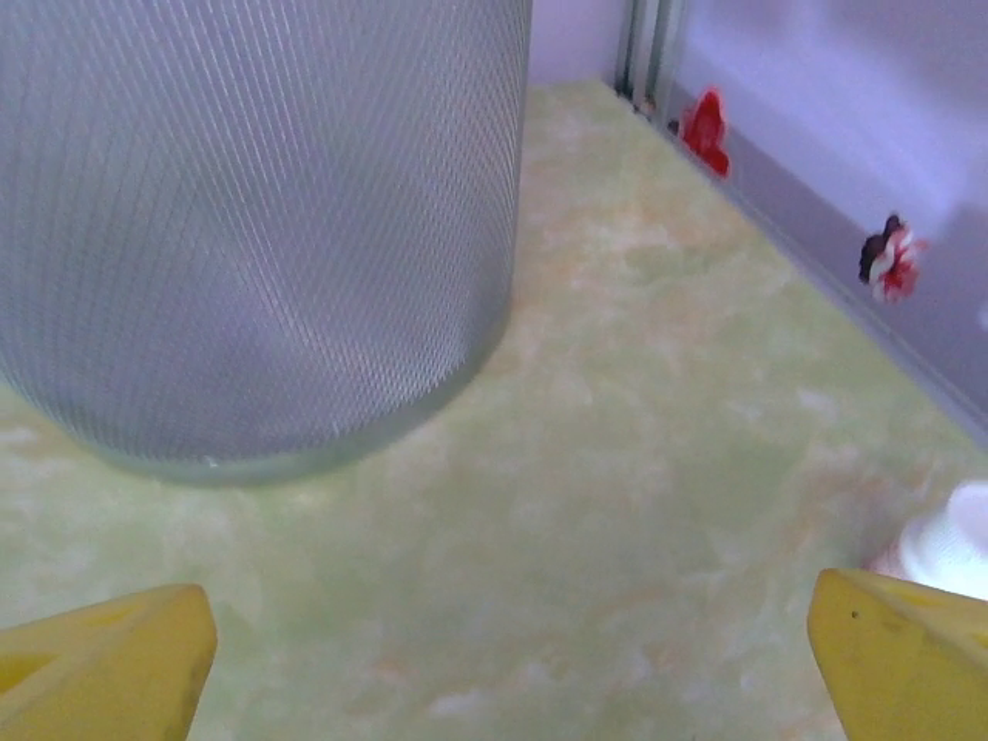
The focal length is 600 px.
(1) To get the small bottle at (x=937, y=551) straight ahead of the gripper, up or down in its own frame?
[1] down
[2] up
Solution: 1
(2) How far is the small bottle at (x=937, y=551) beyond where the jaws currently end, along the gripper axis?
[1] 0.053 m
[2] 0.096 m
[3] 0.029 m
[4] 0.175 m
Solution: 1
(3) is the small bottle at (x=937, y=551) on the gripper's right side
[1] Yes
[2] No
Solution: 1
